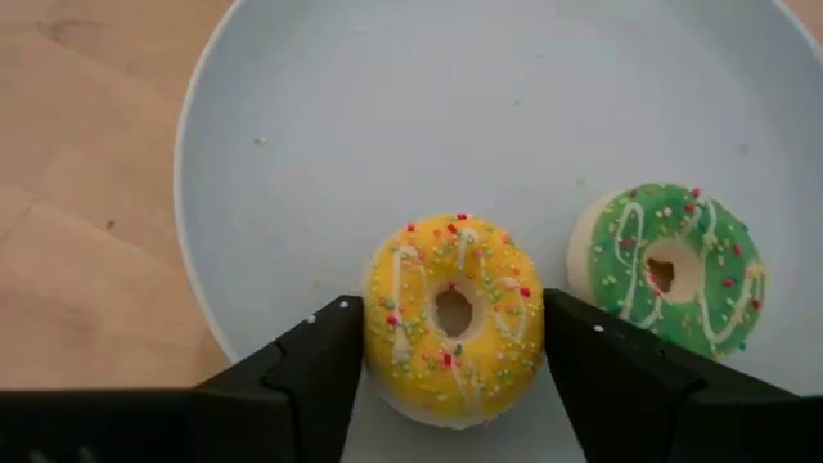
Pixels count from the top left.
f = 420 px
**If I want to set a napkin beside the yellow sprinkled donut at (453, 320) on the side away from the green donut at (666, 268), which side of the yellow sprinkled donut at (453, 320) is that in the image, right or left?**
left

**If only the right half of the picture were kept, would the green donut at (666, 268) be cropped out?**
no

